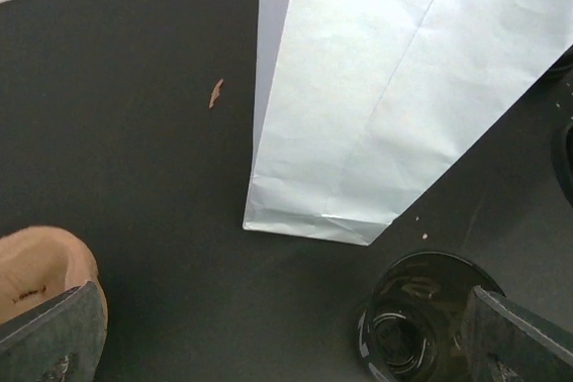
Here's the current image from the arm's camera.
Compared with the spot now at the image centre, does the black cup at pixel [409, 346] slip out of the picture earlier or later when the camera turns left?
earlier
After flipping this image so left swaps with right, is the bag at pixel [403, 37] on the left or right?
left
